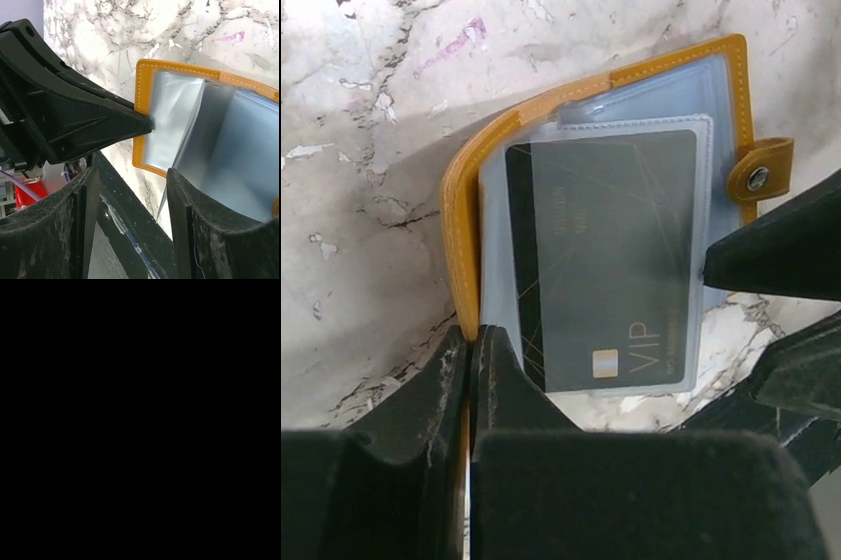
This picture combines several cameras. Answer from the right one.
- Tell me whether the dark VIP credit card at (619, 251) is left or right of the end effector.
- right
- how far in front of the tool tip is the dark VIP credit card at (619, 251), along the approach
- I'd say 2.5 centimetres.
